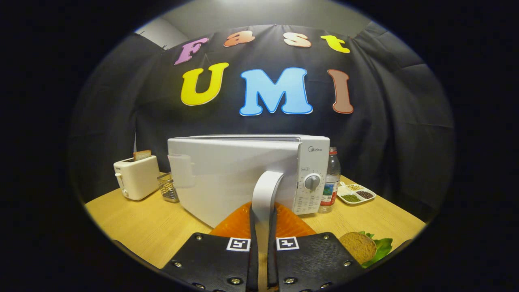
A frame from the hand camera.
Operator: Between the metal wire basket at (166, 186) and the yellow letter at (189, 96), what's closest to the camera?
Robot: The metal wire basket
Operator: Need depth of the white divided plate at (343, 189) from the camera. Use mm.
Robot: 422mm
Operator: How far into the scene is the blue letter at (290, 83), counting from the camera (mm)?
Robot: 554mm
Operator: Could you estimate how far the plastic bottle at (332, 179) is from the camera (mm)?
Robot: 297mm
